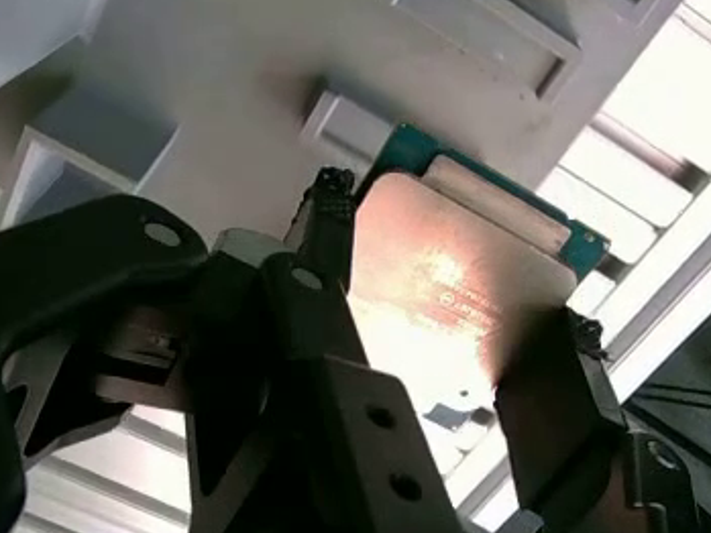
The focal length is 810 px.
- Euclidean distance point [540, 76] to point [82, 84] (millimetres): 138
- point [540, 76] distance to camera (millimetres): 236
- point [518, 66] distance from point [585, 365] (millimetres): 124
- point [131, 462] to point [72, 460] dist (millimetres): 26
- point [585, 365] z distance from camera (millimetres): 135
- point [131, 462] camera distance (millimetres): 341
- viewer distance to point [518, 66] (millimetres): 235
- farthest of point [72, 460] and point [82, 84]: point [72, 460]
